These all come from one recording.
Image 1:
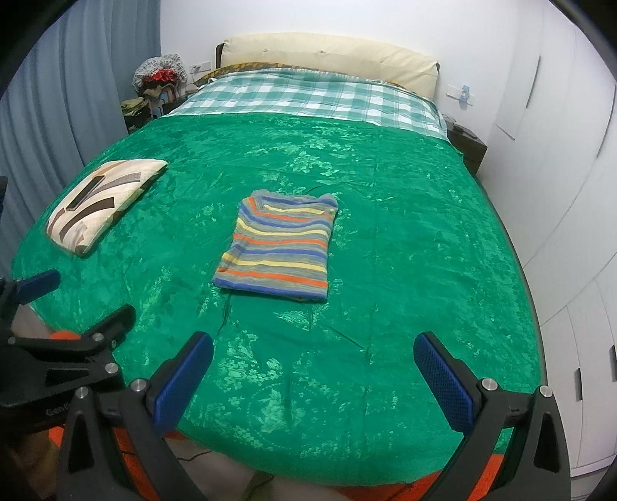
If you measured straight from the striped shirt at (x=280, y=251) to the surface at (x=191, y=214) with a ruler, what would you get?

27.1 centimeters

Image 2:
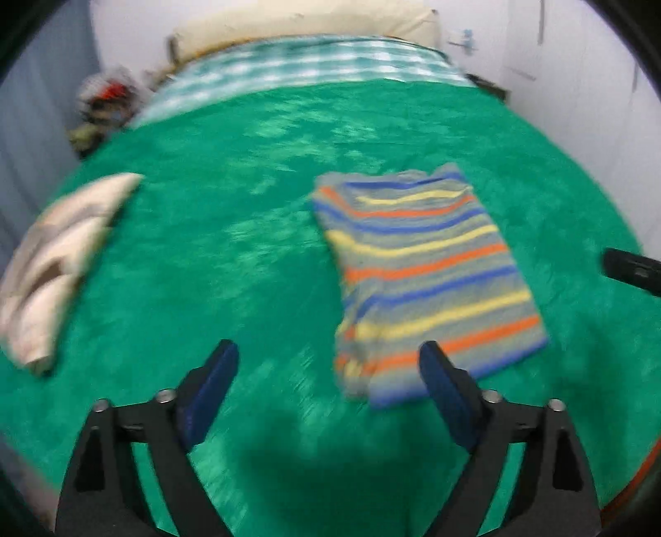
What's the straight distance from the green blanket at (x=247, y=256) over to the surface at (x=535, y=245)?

36.4 centimeters

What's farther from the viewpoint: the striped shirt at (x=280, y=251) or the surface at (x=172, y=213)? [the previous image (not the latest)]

the surface at (x=172, y=213)

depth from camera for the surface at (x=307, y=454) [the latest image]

15.4 centimeters

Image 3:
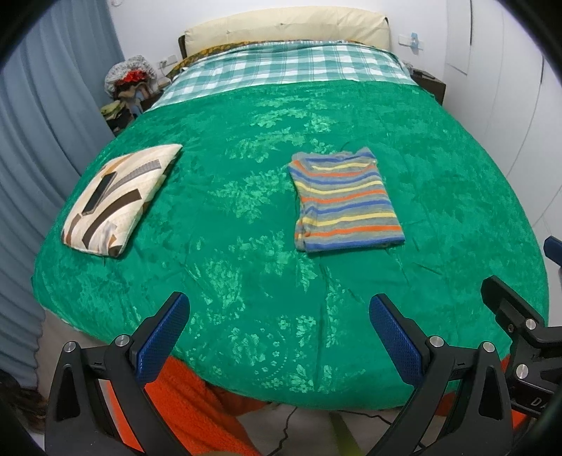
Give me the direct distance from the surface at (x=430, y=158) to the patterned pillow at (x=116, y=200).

84.9 centimeters

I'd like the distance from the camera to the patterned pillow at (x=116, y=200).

44.9 centimeters

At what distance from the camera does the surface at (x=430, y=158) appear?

46.5 centimeters

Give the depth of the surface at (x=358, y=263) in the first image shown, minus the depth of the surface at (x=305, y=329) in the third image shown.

17.9 centimeters

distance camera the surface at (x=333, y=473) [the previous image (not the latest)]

14.4 centimeters

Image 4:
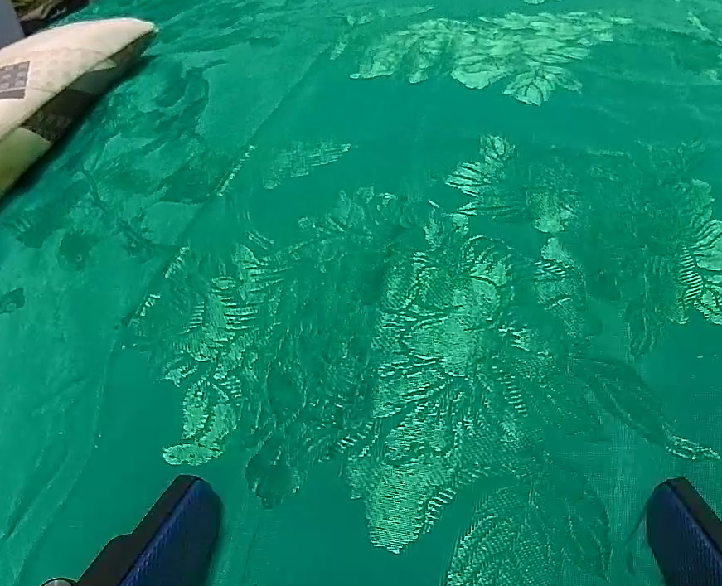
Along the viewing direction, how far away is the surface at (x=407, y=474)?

10.2 centimeters

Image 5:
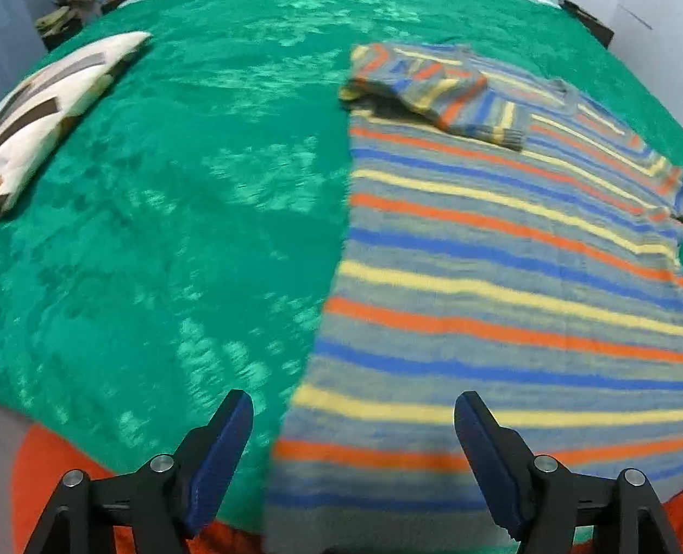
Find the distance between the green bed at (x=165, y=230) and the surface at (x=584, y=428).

33.0 centimeters

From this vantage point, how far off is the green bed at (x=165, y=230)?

22.8 centimeters

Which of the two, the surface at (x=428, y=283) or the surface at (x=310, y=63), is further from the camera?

the surface at (x=310, y=63)

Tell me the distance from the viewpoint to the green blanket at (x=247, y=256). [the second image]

26.8 centimeters

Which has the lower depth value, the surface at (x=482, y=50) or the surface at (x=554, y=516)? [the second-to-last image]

the surface at (x=554, y=516)

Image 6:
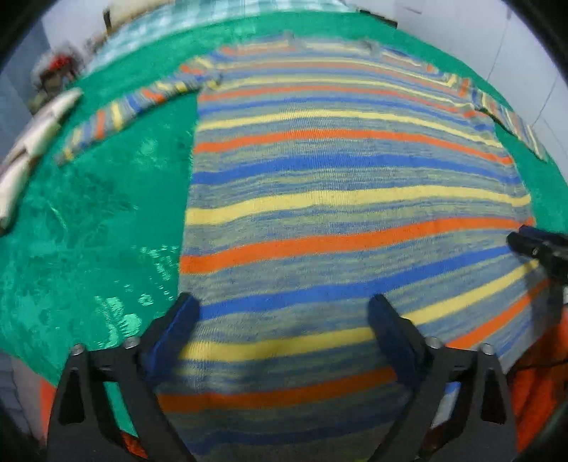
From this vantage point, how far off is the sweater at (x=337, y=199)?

13.5 centimeters

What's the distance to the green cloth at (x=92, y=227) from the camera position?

13.7 centimeters

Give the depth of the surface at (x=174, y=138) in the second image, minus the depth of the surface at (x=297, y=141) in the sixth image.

39.6 centimeters

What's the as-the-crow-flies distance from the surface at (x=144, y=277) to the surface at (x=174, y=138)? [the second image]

51.9 centimeters

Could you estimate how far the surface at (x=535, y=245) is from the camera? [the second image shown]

25.1 centimeters

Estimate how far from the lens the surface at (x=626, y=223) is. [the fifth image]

24.9 centimeters

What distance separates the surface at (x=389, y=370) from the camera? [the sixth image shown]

8.8 centimeters

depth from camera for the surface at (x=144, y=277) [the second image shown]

26.1 centimeters

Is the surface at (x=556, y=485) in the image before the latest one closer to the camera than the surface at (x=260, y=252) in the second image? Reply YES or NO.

YES

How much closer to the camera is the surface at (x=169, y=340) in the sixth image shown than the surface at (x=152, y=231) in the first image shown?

40.5 centimeters

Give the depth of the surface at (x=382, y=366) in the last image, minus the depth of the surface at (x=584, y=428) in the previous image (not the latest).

-7.4 centimeters

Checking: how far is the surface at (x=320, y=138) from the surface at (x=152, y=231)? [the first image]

69.4 centimeters

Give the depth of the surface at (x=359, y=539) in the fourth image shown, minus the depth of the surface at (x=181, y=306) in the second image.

-14.1 centimeters

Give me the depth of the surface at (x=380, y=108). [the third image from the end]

21.5 centimeters

